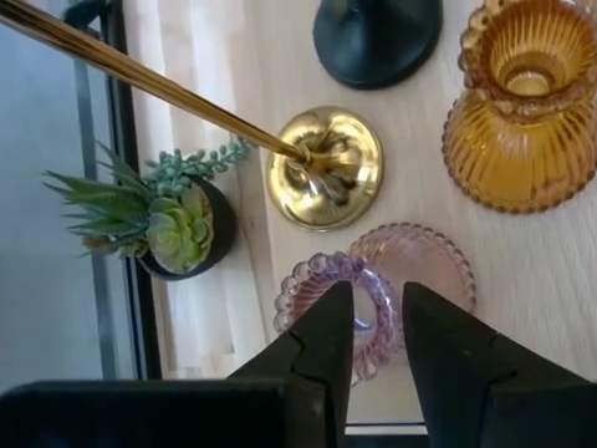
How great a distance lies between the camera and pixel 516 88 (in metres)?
0.118

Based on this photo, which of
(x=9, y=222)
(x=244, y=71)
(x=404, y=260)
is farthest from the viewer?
(x=9, y=222)

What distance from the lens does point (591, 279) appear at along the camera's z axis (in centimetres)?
15.7

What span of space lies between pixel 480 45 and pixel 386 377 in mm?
152

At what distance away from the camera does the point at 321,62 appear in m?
0.216

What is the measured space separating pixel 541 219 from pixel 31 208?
2203mm

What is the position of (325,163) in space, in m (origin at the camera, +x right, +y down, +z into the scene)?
(0.014, -0.030, 0.201)

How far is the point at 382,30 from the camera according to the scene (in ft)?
0.633

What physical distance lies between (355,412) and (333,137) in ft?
0.457

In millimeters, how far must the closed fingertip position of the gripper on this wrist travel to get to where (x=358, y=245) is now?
85

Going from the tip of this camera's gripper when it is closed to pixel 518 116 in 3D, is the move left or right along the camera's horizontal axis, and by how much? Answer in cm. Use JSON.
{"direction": "right", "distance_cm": 3.8}

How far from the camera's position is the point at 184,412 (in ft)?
0.122

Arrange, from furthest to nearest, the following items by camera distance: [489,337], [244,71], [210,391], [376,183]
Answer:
[244,71], [376,183], [489,337], [210,391]

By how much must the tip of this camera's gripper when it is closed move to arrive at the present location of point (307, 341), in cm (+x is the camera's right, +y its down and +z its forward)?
(-2.0, 0.1, -3.7)

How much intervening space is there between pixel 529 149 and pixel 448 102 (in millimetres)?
57

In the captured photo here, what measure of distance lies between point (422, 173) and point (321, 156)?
0.051m

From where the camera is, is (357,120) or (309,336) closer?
(309,336)

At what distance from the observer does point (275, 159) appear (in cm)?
21.8

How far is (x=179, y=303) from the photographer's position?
0.443 meters

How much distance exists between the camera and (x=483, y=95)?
104 millimetres

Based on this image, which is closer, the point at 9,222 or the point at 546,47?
the point at 546,47

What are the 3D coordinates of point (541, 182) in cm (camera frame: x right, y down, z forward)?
(10.0, -1.7, 15.5)

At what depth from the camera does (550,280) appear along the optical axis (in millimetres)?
164

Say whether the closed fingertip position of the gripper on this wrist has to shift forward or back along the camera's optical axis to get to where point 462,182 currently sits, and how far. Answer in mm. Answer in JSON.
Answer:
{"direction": "forward", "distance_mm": 70}

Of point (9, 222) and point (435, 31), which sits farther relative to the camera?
point (9, 222)

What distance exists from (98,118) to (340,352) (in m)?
0.518

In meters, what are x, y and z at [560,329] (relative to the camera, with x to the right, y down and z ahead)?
(0.112, 0.045, 0.161)
